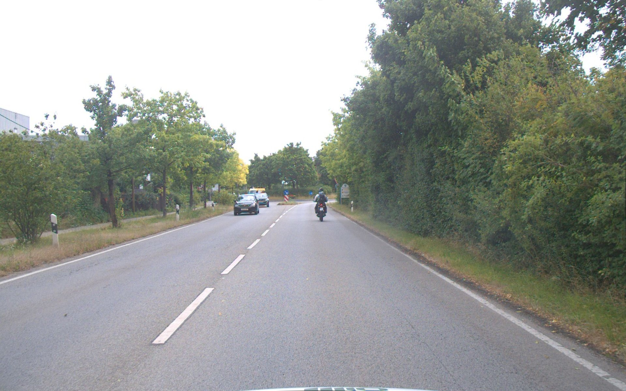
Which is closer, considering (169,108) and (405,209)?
(405,209)

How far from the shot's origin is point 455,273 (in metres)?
10.3

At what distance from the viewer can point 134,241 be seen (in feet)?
58.2

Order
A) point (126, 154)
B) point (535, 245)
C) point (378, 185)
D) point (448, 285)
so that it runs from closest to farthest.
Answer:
point (448, 285), point (535, 245), point (126, 154), point (378, 185)

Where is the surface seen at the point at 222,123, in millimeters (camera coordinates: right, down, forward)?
(-7608, -5164, 41771)

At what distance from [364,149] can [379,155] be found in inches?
68.4

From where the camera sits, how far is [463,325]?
6248 mm

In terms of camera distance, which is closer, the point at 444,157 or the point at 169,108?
the point at 444,157

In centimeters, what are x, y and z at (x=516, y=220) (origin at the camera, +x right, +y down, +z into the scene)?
(322, 44, 855)

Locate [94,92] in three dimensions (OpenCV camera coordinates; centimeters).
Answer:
(-957, -408, 2251)

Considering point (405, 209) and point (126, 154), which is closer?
point (405, 209)

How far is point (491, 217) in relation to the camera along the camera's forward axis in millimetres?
10359

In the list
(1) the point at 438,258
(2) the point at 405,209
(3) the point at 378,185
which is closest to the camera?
(1) the point at 438,258

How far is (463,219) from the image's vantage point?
1253cm

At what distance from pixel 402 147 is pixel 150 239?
10092 mm

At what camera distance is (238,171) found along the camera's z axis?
2341 inches

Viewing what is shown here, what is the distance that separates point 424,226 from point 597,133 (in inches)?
394

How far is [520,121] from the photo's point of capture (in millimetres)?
10173

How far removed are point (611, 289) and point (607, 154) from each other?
1.89m

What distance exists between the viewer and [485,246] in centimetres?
1143

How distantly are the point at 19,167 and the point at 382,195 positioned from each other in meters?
15.2

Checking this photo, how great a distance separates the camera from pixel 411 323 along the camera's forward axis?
6.32 m

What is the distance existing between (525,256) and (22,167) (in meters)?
14.0
